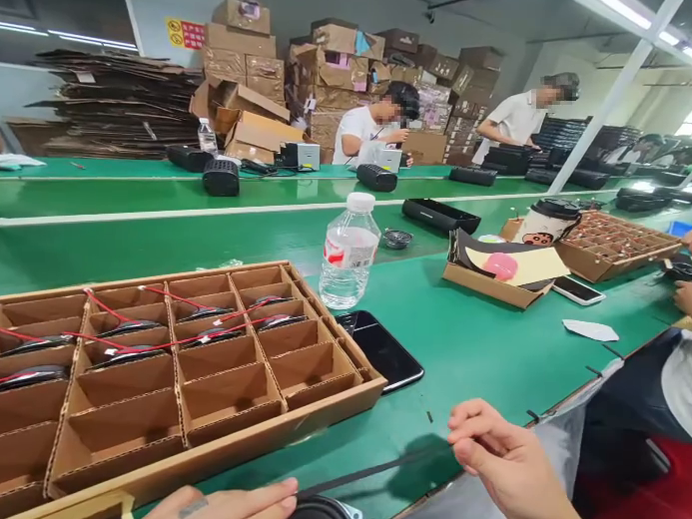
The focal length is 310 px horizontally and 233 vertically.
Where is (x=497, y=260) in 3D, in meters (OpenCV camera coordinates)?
(0.286, 0.001, 0.569)

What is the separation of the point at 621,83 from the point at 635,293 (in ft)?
4.079

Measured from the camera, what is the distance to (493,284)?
0.515 m

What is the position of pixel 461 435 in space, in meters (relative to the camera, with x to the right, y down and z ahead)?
(0.087, 0.178, 0.226)

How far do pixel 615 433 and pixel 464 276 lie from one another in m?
0.643

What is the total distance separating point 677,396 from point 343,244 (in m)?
0.795

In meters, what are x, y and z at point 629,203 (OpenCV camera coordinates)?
(1.390, -0.365, 1.443)

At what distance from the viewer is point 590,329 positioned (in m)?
0.483

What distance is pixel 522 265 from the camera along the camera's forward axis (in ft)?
1.856

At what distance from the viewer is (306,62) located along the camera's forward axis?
3.275m

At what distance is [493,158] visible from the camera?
1901mm

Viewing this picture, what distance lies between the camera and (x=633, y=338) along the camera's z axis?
18.75 inches

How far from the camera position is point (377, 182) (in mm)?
1147

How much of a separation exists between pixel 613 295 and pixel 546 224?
251 mm

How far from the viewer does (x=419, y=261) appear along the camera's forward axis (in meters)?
0.638

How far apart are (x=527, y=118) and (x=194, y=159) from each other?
213.6 cm

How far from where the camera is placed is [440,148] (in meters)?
4.354
